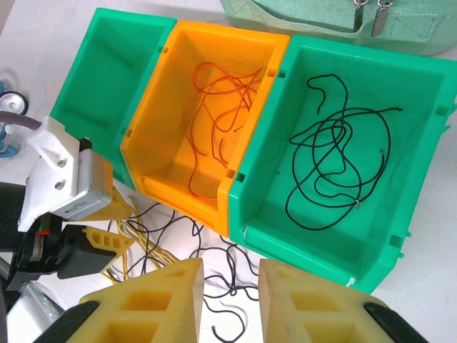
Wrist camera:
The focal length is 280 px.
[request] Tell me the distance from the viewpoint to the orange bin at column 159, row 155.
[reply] 30.9 centimetres
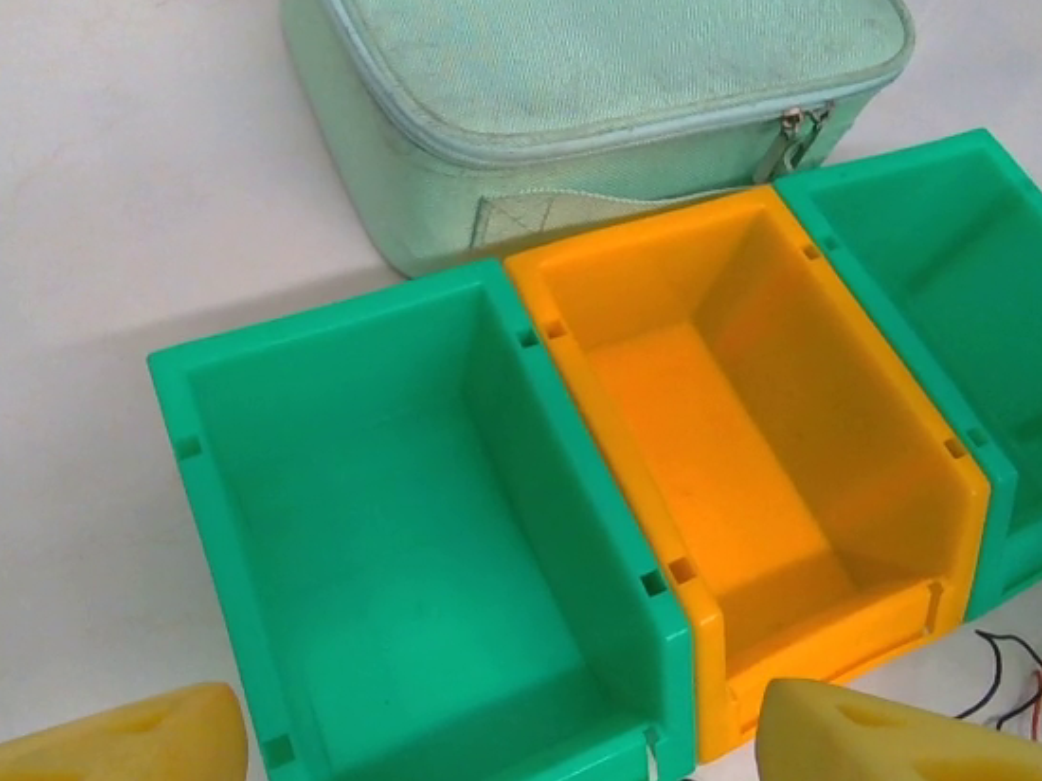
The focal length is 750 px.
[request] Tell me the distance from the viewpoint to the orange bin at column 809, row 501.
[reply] 31.7 centimetres
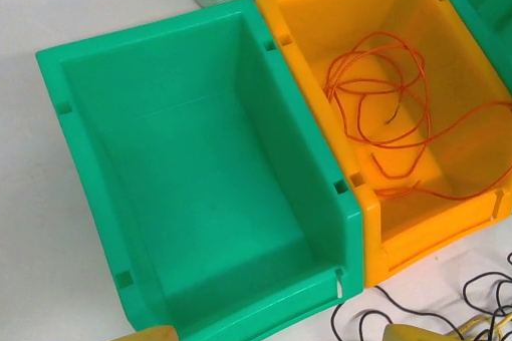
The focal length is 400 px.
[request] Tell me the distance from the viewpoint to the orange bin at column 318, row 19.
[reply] 26.0 centimetres
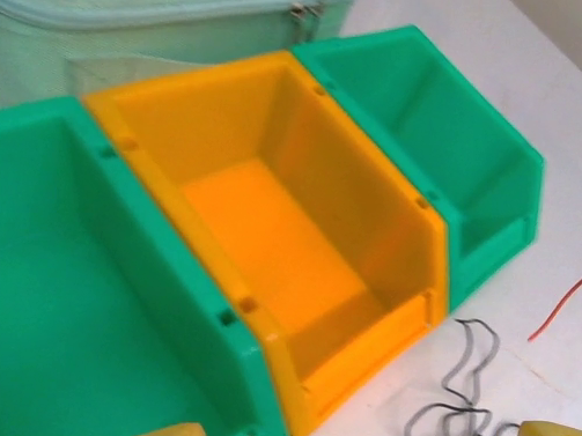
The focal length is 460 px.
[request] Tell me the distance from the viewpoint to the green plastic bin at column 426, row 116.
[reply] 34.8 centimetres
